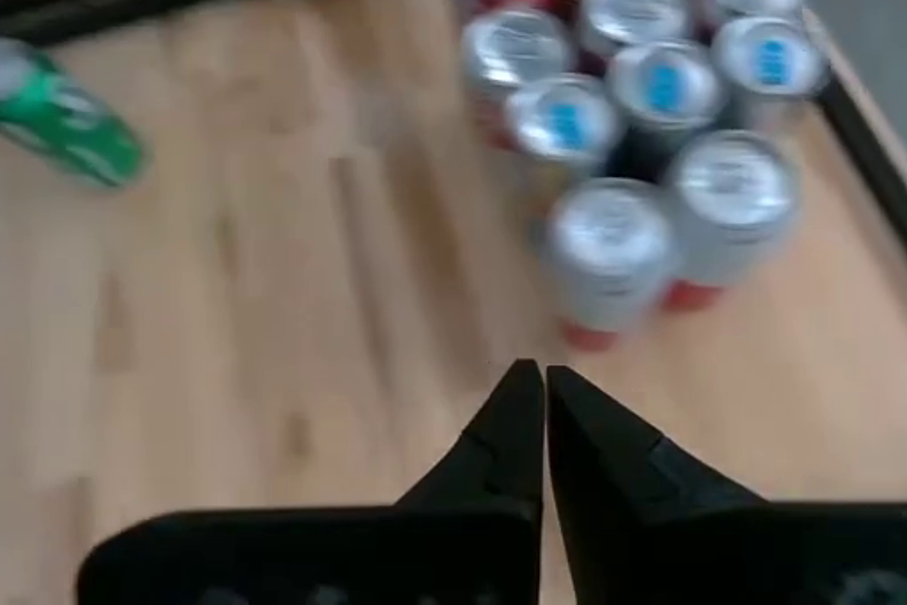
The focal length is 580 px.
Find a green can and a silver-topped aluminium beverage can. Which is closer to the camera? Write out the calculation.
Green can: pixel (22, 96), depth ≈ 39.6 cm
Silver-topped aluminium beverage can: pixel (519, 52), depth ≈ 31.2 cm
Depths: 31.2 < 39.6
Closer: silver-topped aluminium beverage can
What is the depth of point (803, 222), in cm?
44.3
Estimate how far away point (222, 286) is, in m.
0.463
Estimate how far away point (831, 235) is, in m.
0.438
